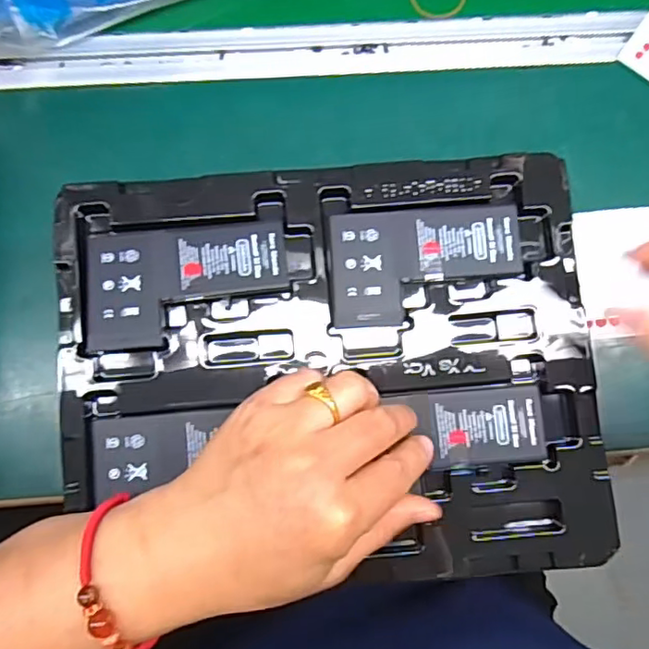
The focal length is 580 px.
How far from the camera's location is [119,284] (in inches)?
11.84

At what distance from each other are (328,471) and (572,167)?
337 mm

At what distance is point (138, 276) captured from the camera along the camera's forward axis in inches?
11.93

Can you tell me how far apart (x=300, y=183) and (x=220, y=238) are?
53 mm

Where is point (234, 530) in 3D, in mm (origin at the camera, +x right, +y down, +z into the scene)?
(-36, 81, 229)

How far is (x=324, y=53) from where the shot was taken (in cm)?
45.5

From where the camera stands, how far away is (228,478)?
9.30 inches

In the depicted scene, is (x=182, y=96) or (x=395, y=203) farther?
(x=182, y=96)

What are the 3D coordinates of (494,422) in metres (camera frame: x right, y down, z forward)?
(0.089, 0.052, 0.304)

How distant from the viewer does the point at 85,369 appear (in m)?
0.295

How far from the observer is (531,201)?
315mm

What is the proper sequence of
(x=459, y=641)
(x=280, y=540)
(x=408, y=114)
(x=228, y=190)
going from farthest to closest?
(x=408, y=114) → (x=228, y=190) → (x=459, y=641) → (x=280, y=540)

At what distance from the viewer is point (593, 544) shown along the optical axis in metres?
0.292

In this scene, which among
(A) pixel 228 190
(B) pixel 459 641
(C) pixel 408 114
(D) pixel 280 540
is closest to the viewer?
(D) pixel 280 540

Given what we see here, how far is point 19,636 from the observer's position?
238 mm

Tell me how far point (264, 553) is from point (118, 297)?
152mm

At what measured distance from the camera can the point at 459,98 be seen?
43.3 centimetres

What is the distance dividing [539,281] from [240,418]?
0.174 m

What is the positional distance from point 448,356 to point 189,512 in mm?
150

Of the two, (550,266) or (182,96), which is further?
(182,96)

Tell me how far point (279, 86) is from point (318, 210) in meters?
0.184

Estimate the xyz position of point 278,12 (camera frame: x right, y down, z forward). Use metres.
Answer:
(-0.036, -0.245, 0.453)

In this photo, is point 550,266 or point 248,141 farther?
point 248,141
